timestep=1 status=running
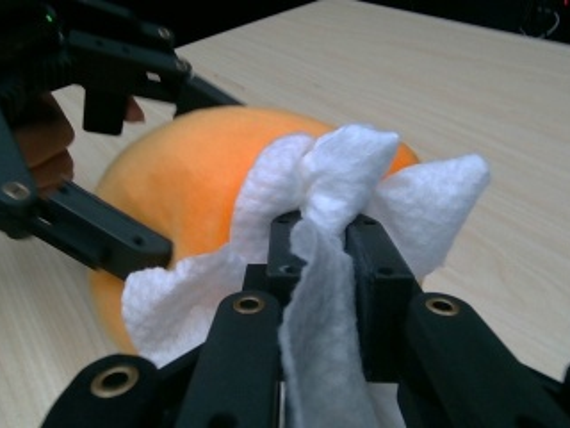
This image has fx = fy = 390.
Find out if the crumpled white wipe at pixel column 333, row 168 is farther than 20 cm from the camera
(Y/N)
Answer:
N
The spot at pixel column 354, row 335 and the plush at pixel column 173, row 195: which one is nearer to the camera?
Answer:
The spot at pixel column 354, row 335.
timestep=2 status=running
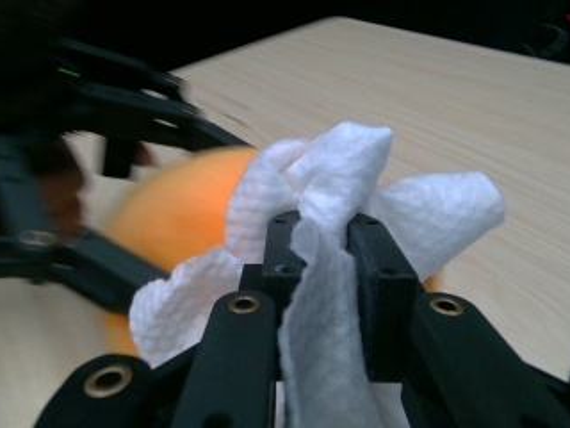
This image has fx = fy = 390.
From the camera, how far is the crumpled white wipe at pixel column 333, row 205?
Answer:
It's roughly 9.7 cm from the lens.
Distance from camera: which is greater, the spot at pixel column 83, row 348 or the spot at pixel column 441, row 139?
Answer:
The spot at pixel column 441, row 139 is the farther one.
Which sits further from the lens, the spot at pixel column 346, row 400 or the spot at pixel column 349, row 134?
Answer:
The spot at pixel column 349, row 134 is more distant.
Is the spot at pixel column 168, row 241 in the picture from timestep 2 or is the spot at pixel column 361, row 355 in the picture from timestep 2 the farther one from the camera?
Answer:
The farther one is the spot at pixel column 168, row 241 in the picture from timestep 2.
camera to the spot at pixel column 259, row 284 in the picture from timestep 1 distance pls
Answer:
Roughly 8.1 cm from the viewpoint.
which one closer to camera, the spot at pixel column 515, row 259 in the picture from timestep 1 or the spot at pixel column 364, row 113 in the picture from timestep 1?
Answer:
That's the spot at pixel column 515, row 259 in the picture from timestep 1.
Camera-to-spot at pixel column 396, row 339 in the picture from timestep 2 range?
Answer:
Its depth is about 7.5 cm.
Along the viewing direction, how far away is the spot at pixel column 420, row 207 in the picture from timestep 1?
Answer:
The depth is 10.6 cm.
